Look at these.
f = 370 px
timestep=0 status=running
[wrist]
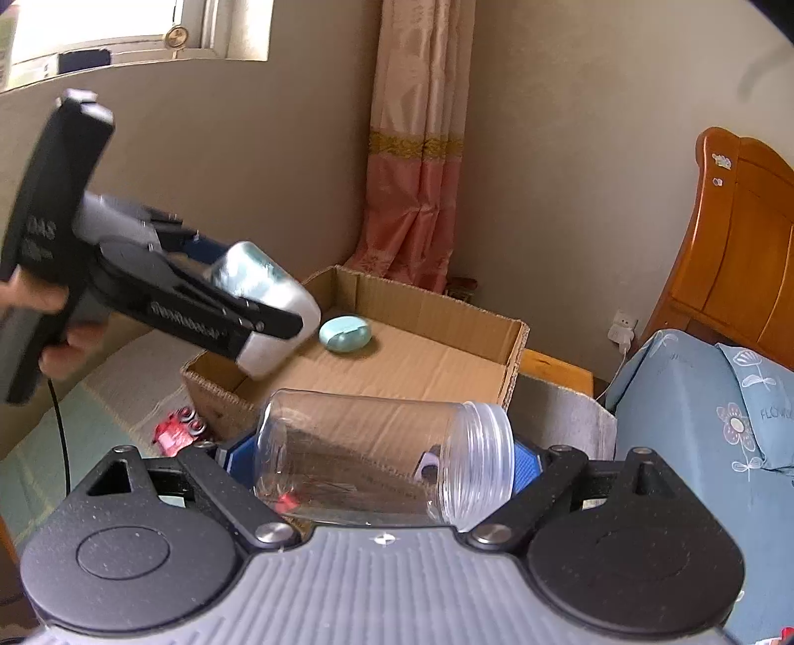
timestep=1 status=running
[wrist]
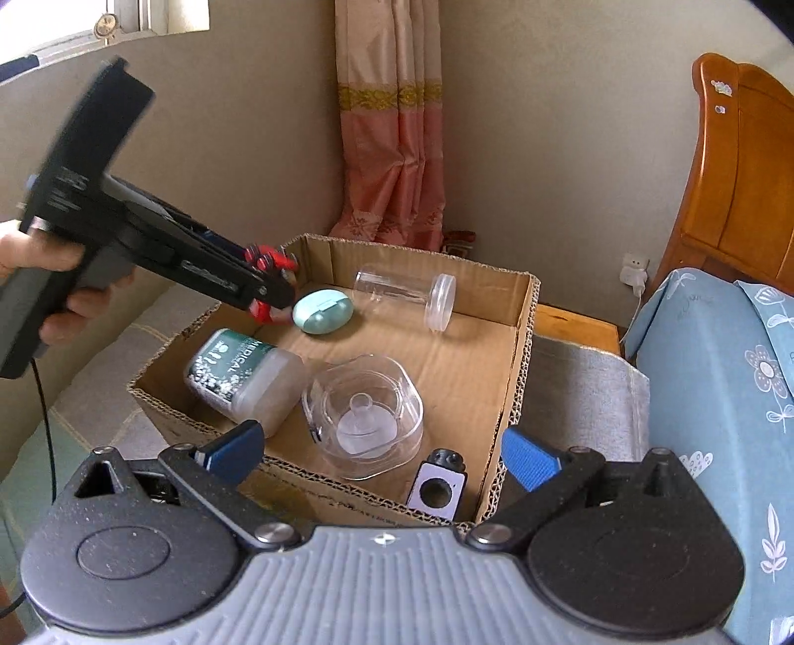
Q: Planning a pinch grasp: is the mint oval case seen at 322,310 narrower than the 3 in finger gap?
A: yes
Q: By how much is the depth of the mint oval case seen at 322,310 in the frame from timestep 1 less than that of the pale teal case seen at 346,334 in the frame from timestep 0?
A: 3 in
